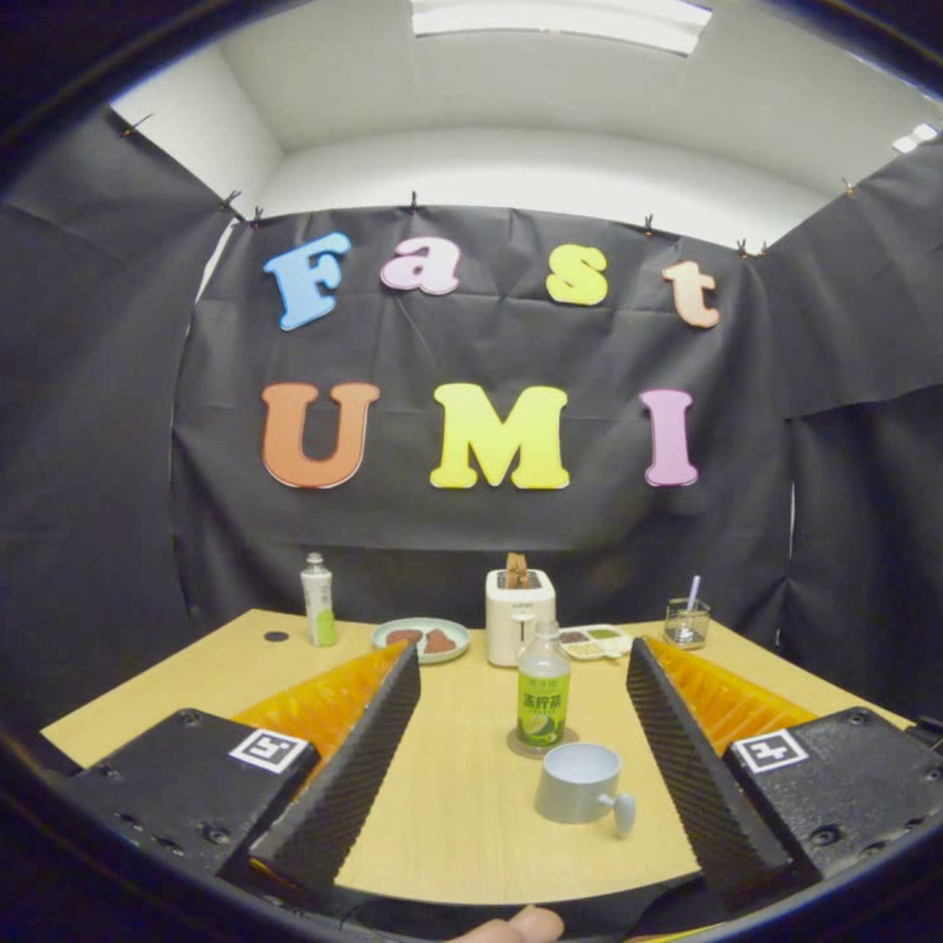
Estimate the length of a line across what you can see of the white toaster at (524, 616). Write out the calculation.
Actual size ≈ 11.8 cm
Opposite edges: (484, 618), (554, 616)
Apparent size = √((554 - 484)² + (618 - 616)²) = 70 px
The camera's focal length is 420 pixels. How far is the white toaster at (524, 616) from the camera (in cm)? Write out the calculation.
Distance = focal length × actual size / apparent size = 420 × 11.8 / 70 = 70.8 cm
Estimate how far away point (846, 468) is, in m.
0.898
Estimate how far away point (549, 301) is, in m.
1.063
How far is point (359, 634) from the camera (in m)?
0.757
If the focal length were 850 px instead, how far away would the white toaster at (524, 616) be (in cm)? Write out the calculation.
Distance = focal length × actual size / apparent size = 850 × 11.8 / 70 = 143.3 cm
